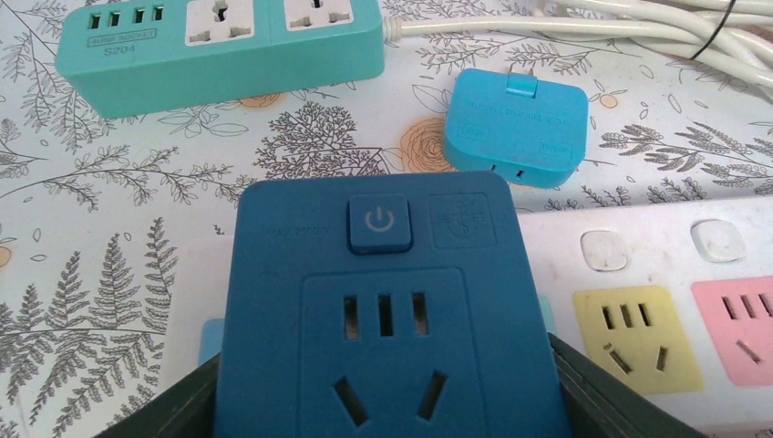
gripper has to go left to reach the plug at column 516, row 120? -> No.
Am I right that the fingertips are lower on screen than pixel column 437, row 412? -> No.
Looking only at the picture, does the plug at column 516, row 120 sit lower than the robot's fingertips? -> No.
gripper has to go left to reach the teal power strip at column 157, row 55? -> Yes.
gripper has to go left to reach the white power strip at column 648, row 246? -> No.
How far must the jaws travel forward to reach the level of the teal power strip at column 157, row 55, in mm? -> 127
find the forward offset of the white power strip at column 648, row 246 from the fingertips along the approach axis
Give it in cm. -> 5.5
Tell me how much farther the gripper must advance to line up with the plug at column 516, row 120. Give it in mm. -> 116
